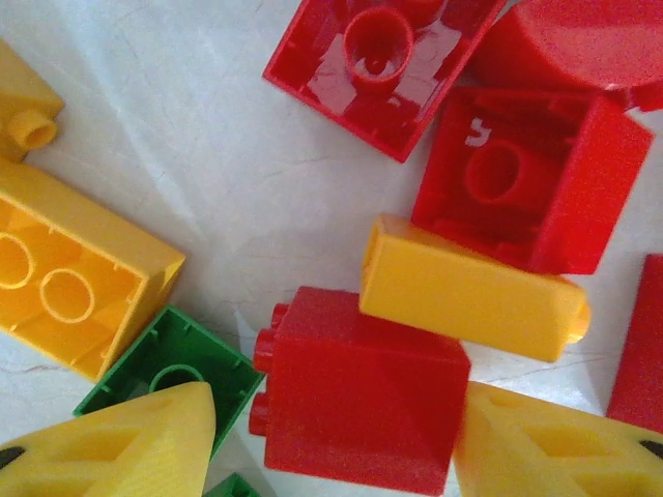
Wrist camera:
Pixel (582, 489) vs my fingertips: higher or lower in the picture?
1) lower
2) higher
1
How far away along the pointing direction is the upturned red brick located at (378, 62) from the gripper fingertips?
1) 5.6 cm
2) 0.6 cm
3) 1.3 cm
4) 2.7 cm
4
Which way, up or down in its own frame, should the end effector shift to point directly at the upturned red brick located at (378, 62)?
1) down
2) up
2
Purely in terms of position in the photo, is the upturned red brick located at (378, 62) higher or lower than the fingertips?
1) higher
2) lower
1
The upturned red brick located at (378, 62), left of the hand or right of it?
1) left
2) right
2
